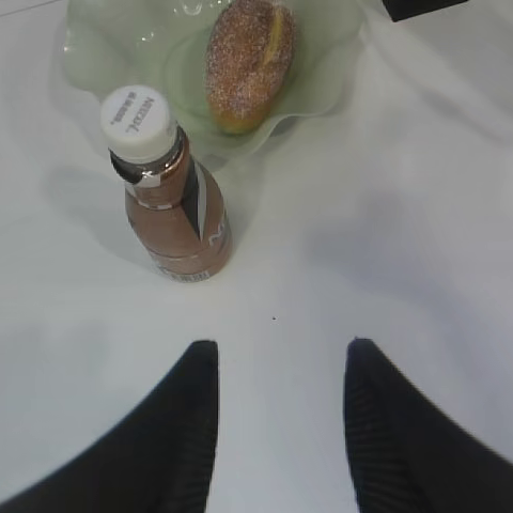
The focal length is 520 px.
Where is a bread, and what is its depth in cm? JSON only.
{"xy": [250, 52], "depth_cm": 36.8}
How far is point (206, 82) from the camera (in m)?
0.377
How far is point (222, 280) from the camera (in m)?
0.368
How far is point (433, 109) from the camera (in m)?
0.416
